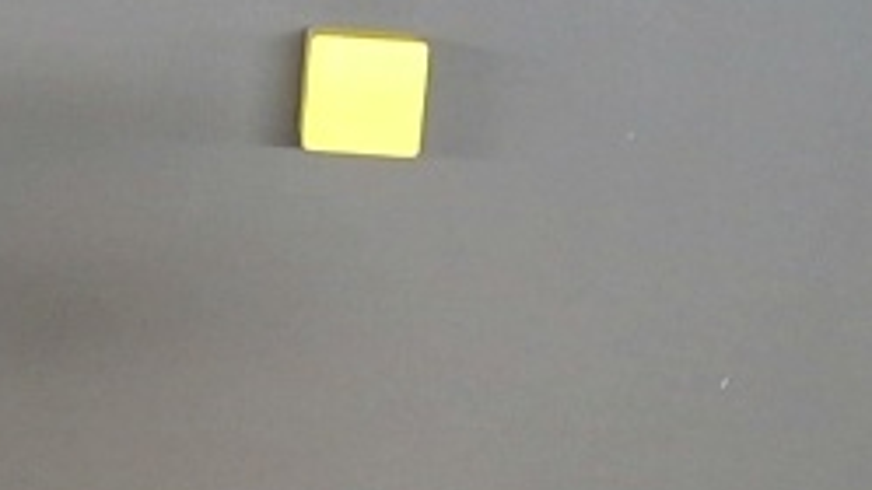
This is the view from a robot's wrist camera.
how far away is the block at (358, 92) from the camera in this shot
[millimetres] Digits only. 570
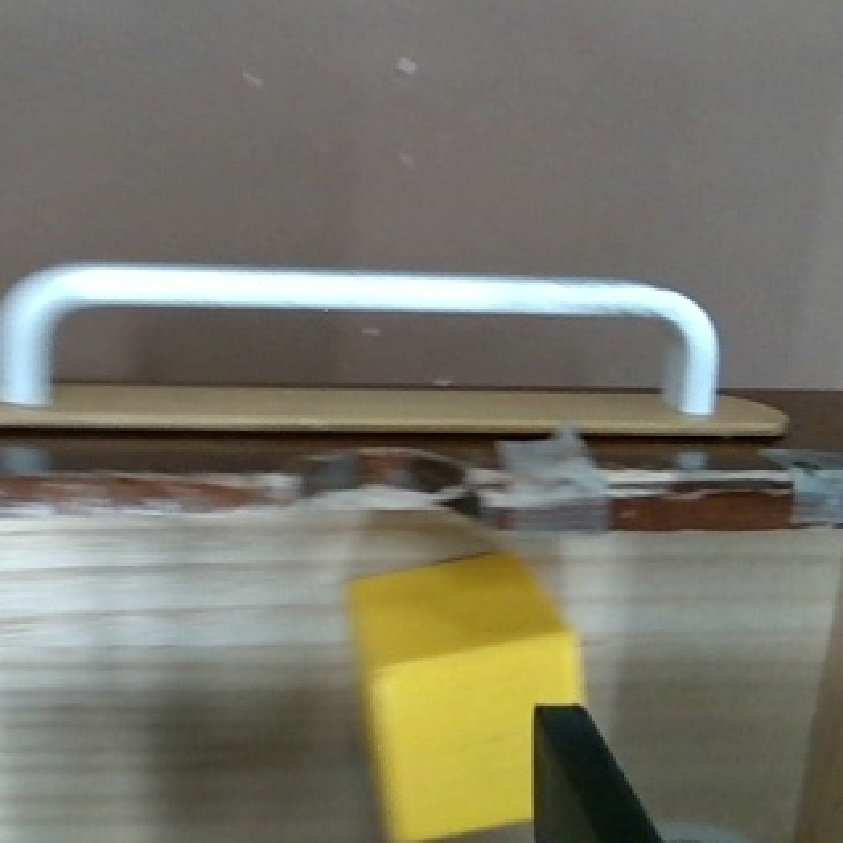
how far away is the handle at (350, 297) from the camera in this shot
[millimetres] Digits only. 230
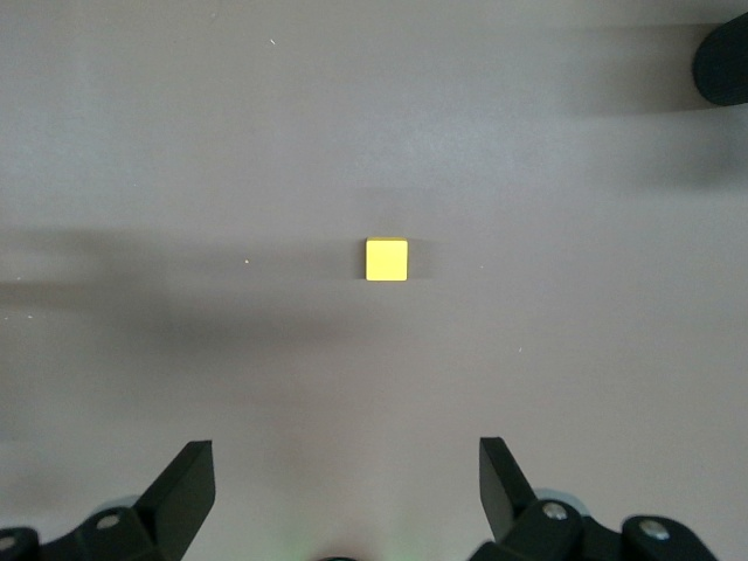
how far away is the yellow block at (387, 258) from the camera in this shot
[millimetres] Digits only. 549
